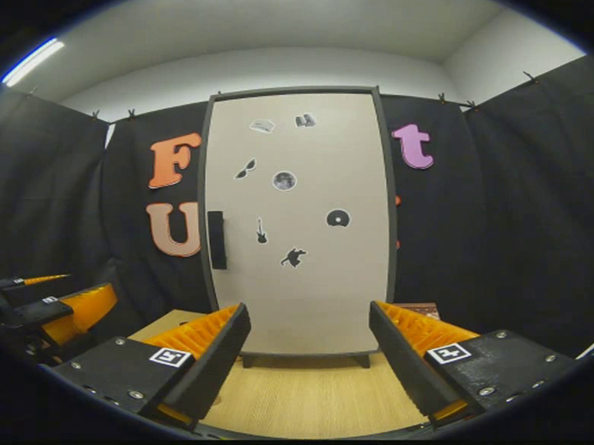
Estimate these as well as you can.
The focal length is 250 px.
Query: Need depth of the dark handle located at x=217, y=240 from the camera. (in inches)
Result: 18.0 in.
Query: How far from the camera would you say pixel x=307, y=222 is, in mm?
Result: 445 mm.
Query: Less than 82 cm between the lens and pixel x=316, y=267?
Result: Yes.
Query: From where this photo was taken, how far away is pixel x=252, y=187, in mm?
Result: 455 mm.
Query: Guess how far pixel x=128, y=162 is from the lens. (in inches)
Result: 37.3 in.
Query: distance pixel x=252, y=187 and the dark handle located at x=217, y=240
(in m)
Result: 0.136 m.
